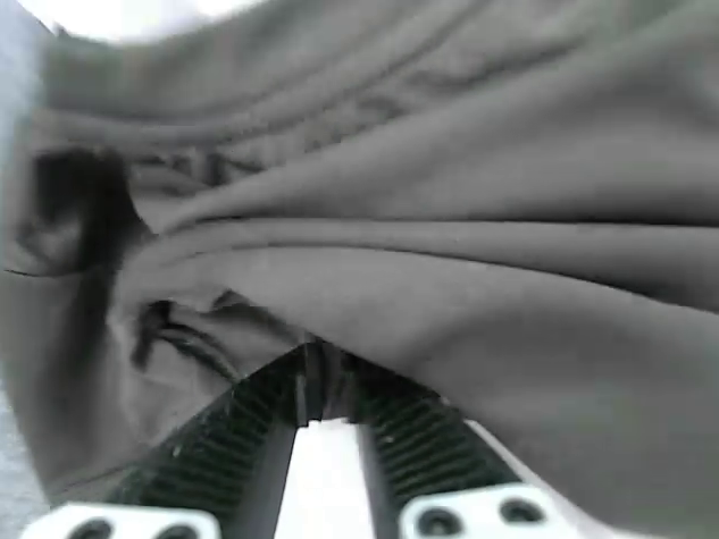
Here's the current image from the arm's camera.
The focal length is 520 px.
Prompt: Give me the depth of pixel (396,452).
Response: approximately 9 centimetres

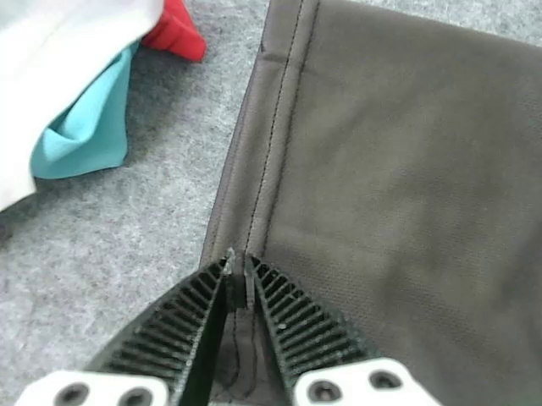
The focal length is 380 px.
Prompt: Give me the depth of pixel (312,47).
Response: approximately 16 centimetres

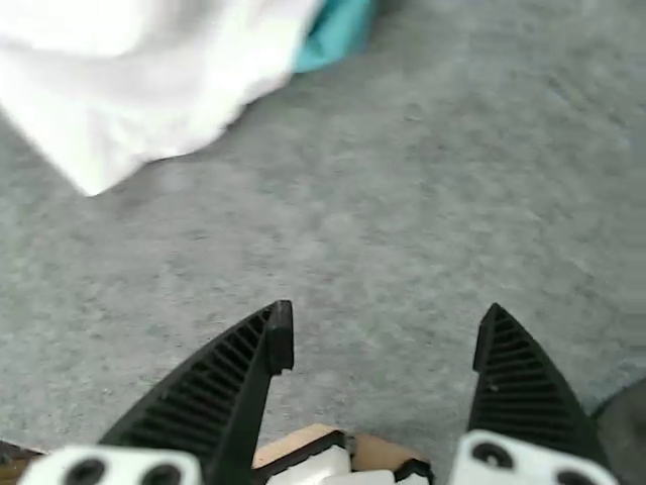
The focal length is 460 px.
Prompt: Give me the depth of pixel (297,151).
Response: approximately 20 centimetres

